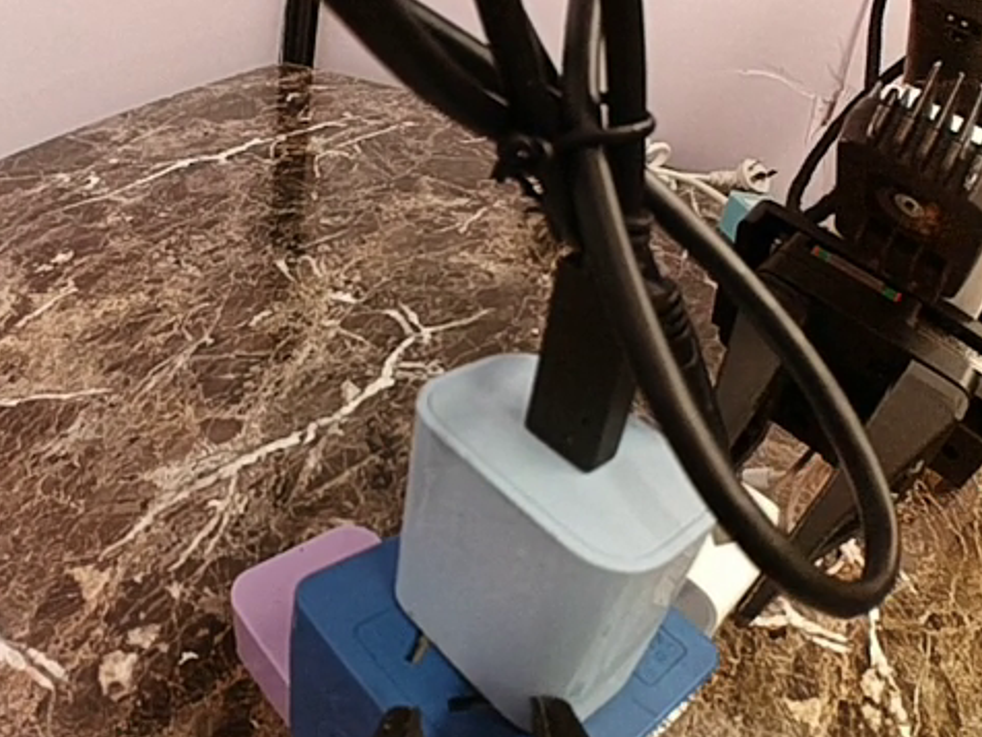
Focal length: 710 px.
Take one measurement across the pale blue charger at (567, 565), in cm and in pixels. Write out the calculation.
True size ≈ 4.0 cm
Edge pixels: (409, 467), (660, 623)
Size in the image = √((660 - 409)² + (623 - 467)²) = 296 px
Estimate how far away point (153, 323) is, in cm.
31.7
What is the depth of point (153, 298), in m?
0.33
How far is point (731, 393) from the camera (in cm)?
17.6
